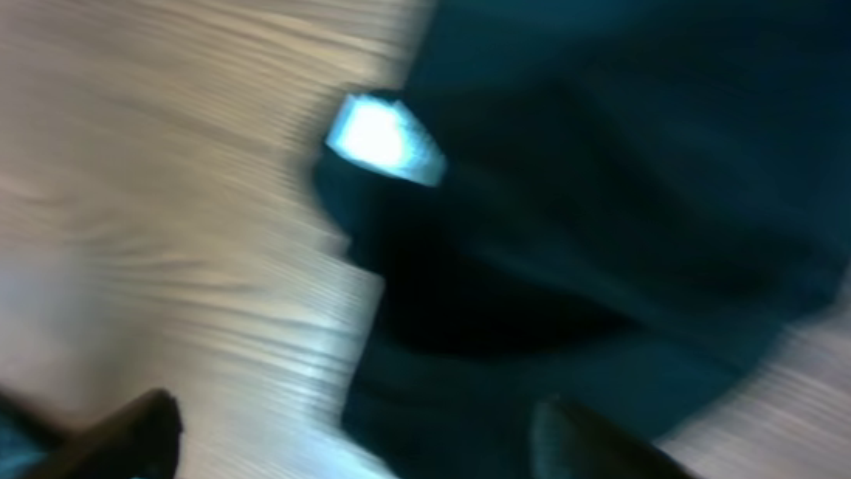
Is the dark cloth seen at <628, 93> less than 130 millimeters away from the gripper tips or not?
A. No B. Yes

A. No

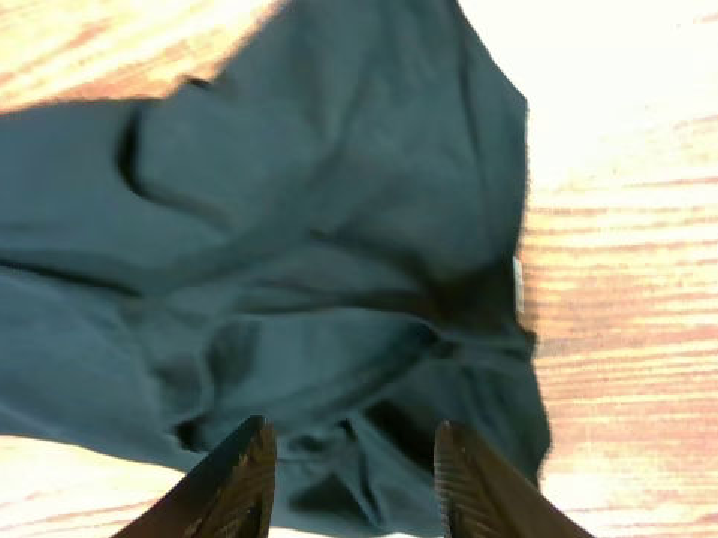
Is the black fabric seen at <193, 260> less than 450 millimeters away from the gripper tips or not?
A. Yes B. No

A. Yes

